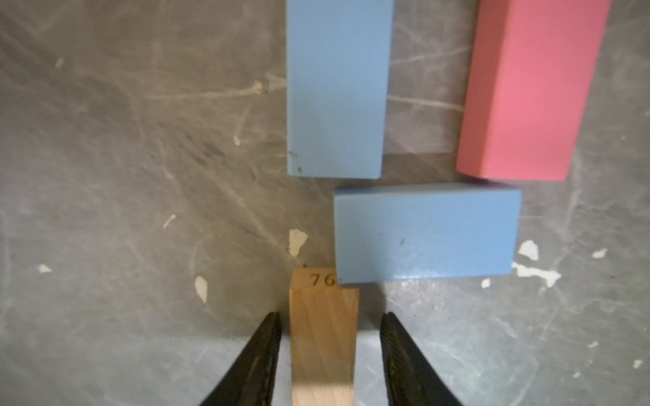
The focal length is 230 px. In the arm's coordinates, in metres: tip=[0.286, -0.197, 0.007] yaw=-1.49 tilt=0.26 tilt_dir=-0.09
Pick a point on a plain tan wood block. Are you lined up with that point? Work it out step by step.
Plain tan wood block: pixel (323, 347)
Spot straight below the gripper: (326, 325)
Gap right in the picture ≈ -0.002 m
Gap up in the picture ≈ 0.000 m
Picture right, in the arm's axes = (cos(yaw), sin(yaw)) = (cos(-1.49), sin(-1.49)) = (0.081, -0.997)
Picture up, in the arm's axes = (-sin(yaw), cos(yaw)) = (0.997, 0.081)
Move = gap right * picture right + gap up * picture up = -0.002 * (0.081, -0.997) + 0.000 * (0.997, 0.081) = (0.000, 0.002) m
New position = tip + move = (0.286, -0.197) + (0.000, 0.002) = (0.286, -0.195) m
Distance to move = sqrt(0.000^2 + 0.002^2) = 0.002 m
Lined up (within 0.02 m)? 0.002 < 0.02, so yes
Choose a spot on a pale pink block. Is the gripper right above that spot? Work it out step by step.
Pale pink block: pixel (527, 88)
Spot straight below the gripper: (326, 325)
Gap right in the picture ≈ 0.058 m
Gap up in the picture ≈ 0.085 m
Picture right, in the arm's axes = (cos(yaw), sin(yaw)) = (cos(-1.49), sin(-1.49)) = (0.081, -0.997)
Picture up, in the arm's axes = (-sin(yaw), cos(yaw)) = (0.997, 0.081)
Move = gap right * picture right + gap up * picture up = 0.058 * (0.081, -0.997) + 0.085 * (0.997, 0.081) = (0.089, -0.051) m
New position = tip + move = (0.286, -0.197) + (0.089, -0.051) = (0.375, -0.248) m
Distance to move = sqrt(0.089^2 + (-0.051)^2) = 0.103 m
Lined up (within 0.02 m)? 0.103 >= 0.02, so no
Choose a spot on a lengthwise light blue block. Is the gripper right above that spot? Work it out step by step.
Lengthwise light blue block: pixel (335, 88)
Spot straight below the gripper: (326, 325)
Gap right in the picture ≈ 0.002 m
Gap up in the picture ≈ 0.084 m
Picture right, in the arm's axes = (cos(yaw), sin(yaw)) = (cos(-1.49), sin(-1.49)) = (0.081, -0.997)
Picture up, in the arm's axes = (-sin(yaw), cos(yaw)) = (0.997, 0.081)
Move = gap right * picture right + gap up * picture up = 0.002 * (0.081, -0.997) + 0.084 * (0.997, 0.081) = (0.084, 0.005) m
New position = tip + move = (0.286, -0.197) + (0.084, 0.005) = (0.370, -0.192) m
Distance to move = sqrt(0.084^2 + 0.005^2) = 0.084 m
Lined up (within 0.02 m)? 0.084 >= 0.02, so no
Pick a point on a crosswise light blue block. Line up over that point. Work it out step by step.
Crosswise light blue block: pixel (425, 233)
Spot straight below the gripper: (326, 325)
Gap right in the picture ≈ 0.032 m
Gap up in the picture ≈ 0.043 m
Picture right, in the arm's axes = (cos(yaw), sin(yaw)) = (cos(-1.49), sin(-1.49)) = (0.081, -0.997)
Picture up, in the arm's axes = (-sin(yaw), cos(yaw)) = (0.997, 0.081)
Move = gap right * picture right + gap up * picture up = 0.032 * (0.081, -0.997) + 0.043 * (0.997, 0.081) = (0.045, -0.028) m
New position = tip + move = (0.286, -0.197) + (0.045, -0.028) = (0.331, -0.225) m
Distance to move = sqrt(0.045^2 + (-0.028)^2) = 0.053 m
Lined up before moving (within 0.02 m)? 0.053 >= 0.02, so no
